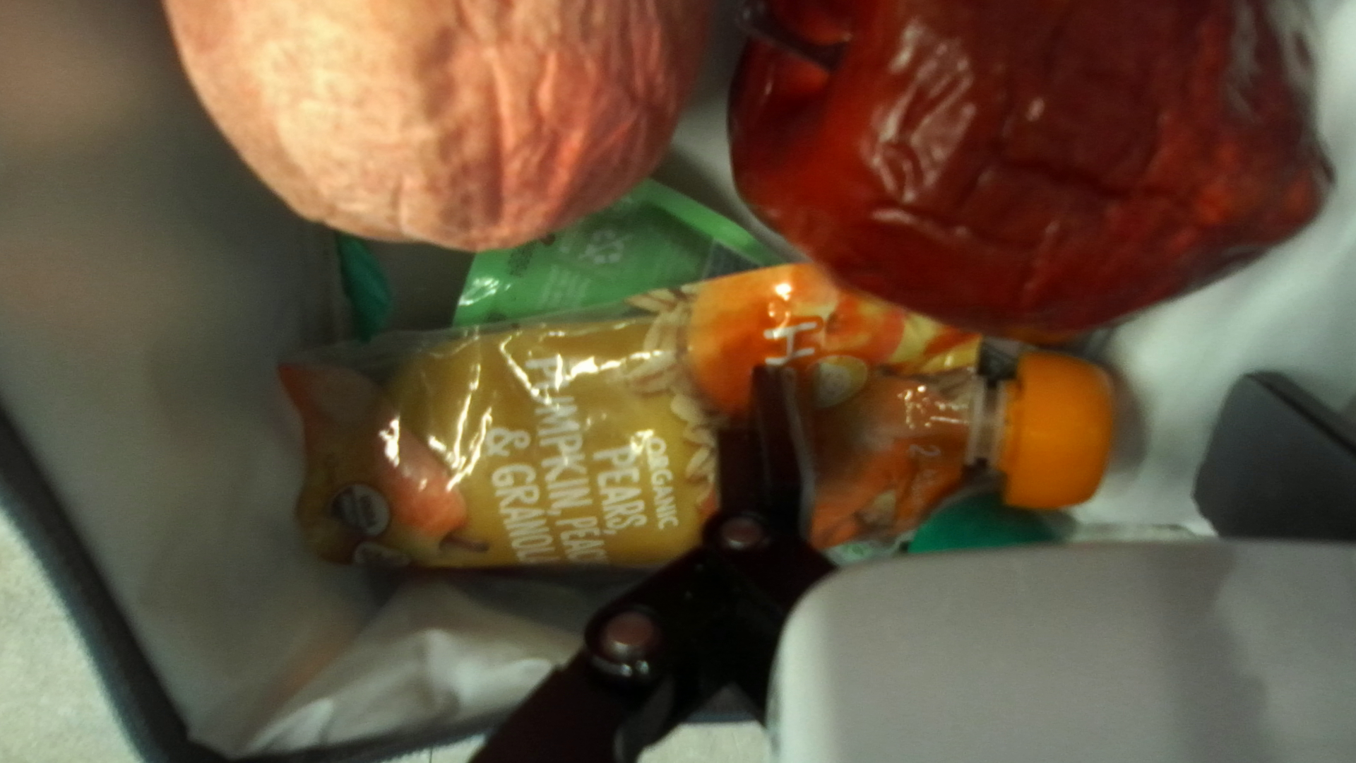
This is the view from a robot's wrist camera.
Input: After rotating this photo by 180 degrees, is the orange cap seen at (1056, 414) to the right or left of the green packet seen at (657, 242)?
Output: Left
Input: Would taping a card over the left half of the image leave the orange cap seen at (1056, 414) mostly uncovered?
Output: Yes
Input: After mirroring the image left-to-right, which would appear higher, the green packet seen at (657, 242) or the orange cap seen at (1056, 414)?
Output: The green packet
